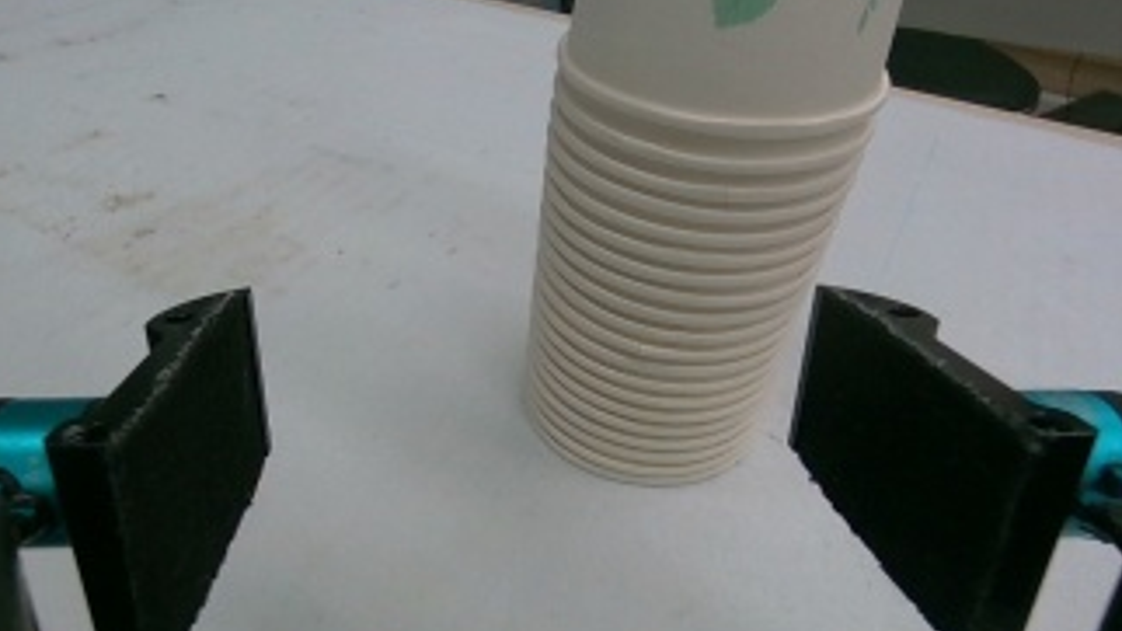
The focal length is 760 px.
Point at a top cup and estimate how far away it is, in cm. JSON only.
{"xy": [729, 36], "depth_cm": 13.6}
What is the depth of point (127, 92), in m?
0.418
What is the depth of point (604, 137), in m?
0.159
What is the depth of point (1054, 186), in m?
0.348
